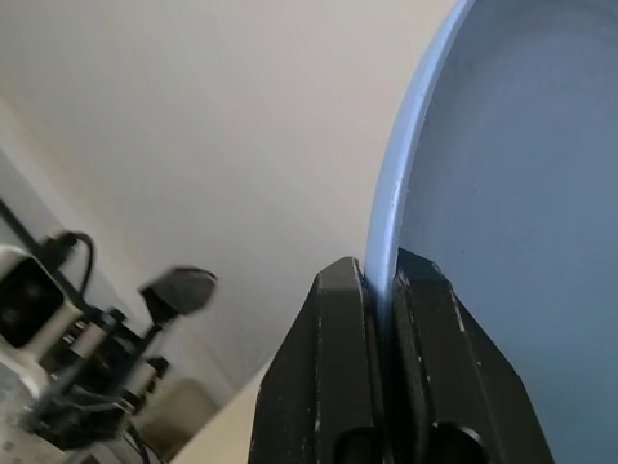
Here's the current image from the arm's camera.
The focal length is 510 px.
Looking through the camera, the surface at (465, 107) is about 4.7 inches away.
The front-to-back separation from the surface at (190, 282) back to the surface at (183, 47) is 23.2 inches.
From the viewpoint of this photo, the surface at (439, 304) is 2.9 inches away.
The surface at (316, 334) lies at roughly 2.8 inches from the camera.
Of the surface at (158, 371) and the surface at (401, 281), the camera is farther from the surface at (158, 371).
The surface at (183, 47) and the surface at (158, 371) are 27.6 inches apart.
